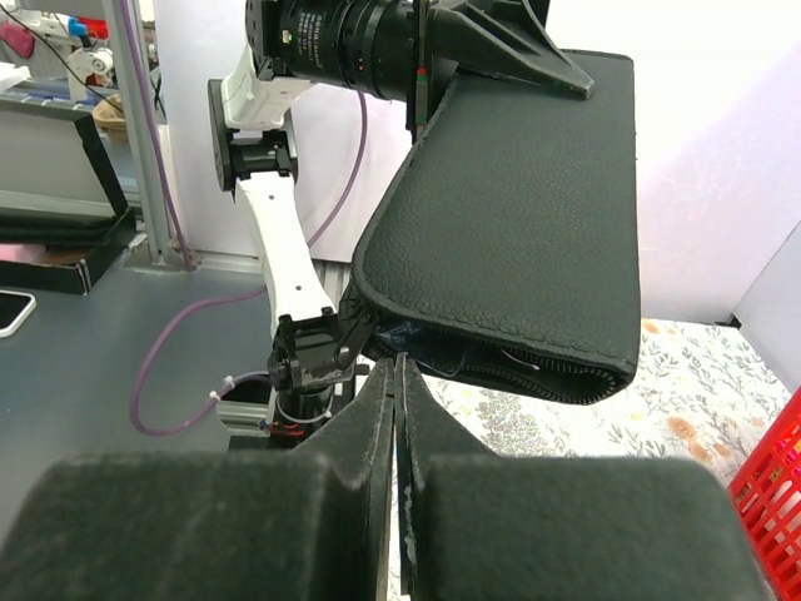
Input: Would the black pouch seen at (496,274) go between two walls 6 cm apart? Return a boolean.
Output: False
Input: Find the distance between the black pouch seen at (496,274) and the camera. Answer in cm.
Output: 14.9 cm.
